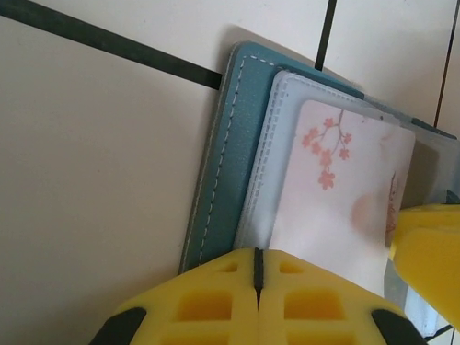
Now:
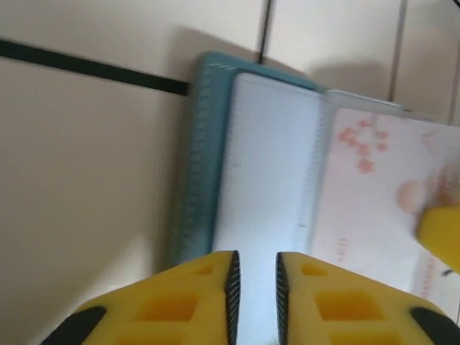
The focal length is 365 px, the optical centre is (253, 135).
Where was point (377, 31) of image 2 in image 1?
[427, 50]
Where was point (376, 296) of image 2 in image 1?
on the gripper
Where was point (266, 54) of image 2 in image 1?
[321, 62]
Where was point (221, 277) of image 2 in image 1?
on the gripper
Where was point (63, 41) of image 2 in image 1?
[116, 24]
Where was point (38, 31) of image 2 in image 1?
[90, 10]
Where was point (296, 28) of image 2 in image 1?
[353, 37]
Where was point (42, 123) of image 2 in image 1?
[84, 117]
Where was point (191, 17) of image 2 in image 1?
[252, 13]
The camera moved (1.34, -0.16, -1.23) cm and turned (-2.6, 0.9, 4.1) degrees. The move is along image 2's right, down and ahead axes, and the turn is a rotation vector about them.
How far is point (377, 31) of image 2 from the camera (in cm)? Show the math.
Match in image 1: (427, 50)
Lens distortion: small
Corrected for the turn = (427, 50) rotated by (2.6, -0.9, -4.1) degrees = (415, 21)
Parallax in x = 415 − 377 = 38 px
Pixels from centre = 415 − 253 = 162 px
Depth = (focal length × move right − pixels from centre × move ahead) / parallax = (365 × 1.34 − 162 × (-1.23)) / 38 = (489.1 − (-199.26)) / 38 = 688.36 / 38 = 18.1 cm
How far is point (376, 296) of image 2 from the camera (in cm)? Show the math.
Match in image 1: it moves with the camera, so can't triangulate
Depth ≈ 6.8 cm
